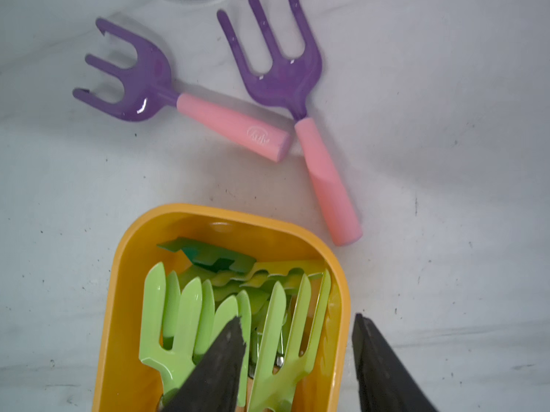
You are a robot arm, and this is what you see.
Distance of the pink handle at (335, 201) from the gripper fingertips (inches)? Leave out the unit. 4.5
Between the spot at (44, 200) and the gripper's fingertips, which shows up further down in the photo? the gripper's fingertips
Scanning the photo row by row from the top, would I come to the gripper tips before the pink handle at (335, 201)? no
